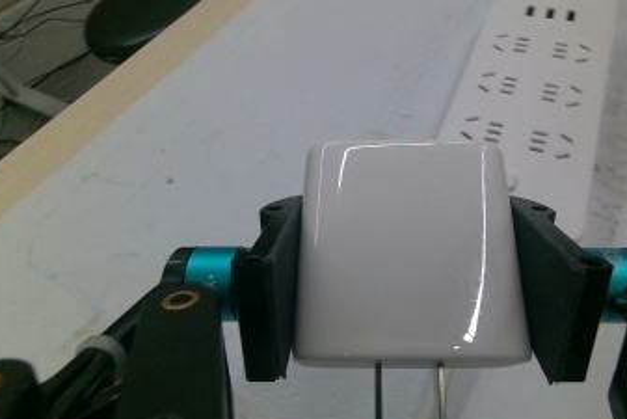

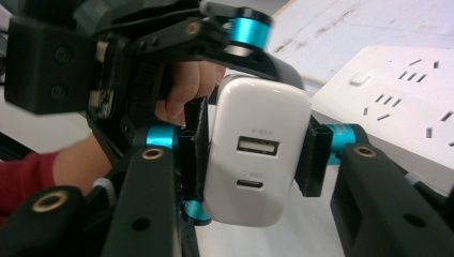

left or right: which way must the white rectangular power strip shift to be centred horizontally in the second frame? Left
